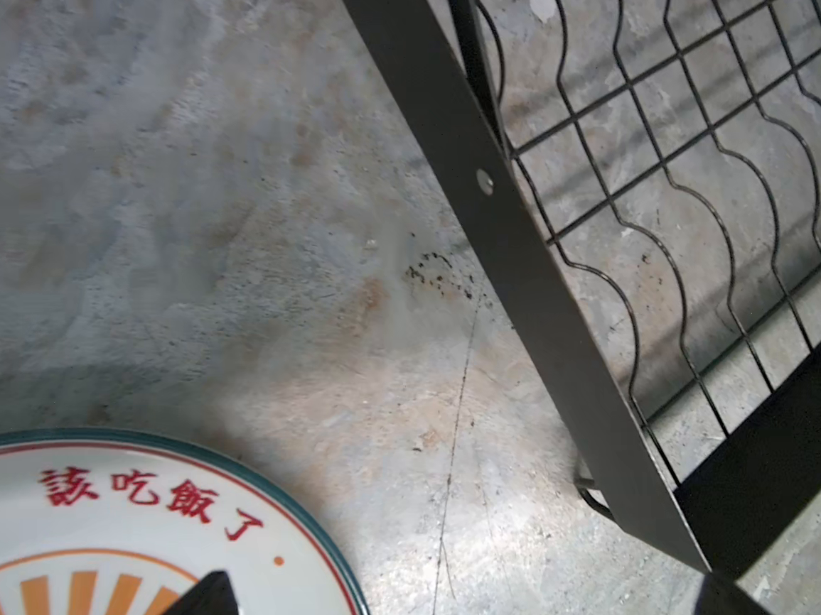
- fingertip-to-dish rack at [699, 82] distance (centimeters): 25.4
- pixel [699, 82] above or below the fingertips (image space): above
